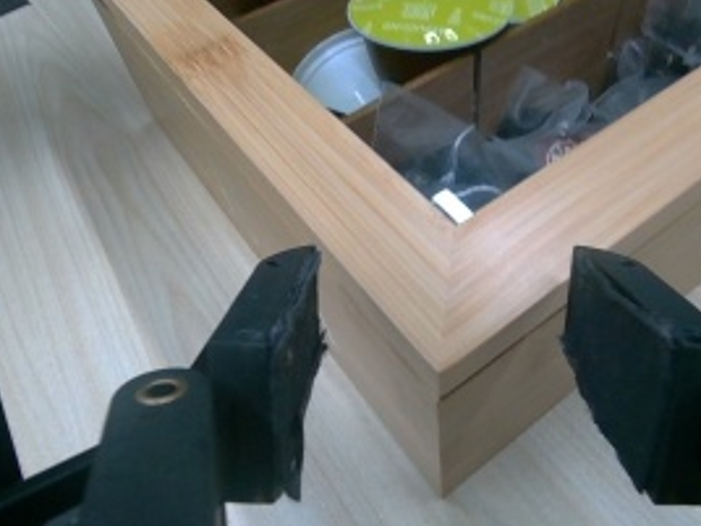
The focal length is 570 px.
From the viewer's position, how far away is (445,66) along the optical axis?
16.8 centimetres

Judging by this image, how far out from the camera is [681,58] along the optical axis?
0.172 m

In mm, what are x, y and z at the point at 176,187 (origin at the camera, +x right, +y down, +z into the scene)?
(-78, -34, 262)

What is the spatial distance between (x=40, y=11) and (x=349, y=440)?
0.354 m

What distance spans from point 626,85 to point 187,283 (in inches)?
7.14

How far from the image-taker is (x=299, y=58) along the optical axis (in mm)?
217

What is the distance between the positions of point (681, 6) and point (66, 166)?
0.269 m

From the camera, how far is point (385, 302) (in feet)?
0.350

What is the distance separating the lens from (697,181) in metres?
0.116

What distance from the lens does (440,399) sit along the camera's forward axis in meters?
0.107

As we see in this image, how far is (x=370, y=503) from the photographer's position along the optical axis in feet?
0.558

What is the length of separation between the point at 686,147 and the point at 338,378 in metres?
0.126

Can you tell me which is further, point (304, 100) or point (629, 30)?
point (629, 30)

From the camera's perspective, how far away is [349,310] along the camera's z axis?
0.430 feet

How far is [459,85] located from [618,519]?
0.136 meters

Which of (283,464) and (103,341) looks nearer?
(283,464)

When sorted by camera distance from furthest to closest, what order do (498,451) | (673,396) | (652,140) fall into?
1. (498,451)
2. (652,140)
3. (673,396)

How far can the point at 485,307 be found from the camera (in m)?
0.104

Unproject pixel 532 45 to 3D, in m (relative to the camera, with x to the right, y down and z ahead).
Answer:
(0.060, -0.071, 0.180)

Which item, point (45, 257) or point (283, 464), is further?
point (45, 257)

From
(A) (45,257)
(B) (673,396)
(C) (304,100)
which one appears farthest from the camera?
(A) (45,257)

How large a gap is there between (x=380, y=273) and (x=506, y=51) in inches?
4.10

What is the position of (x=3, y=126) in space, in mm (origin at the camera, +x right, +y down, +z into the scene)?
(-179, -71, 307)
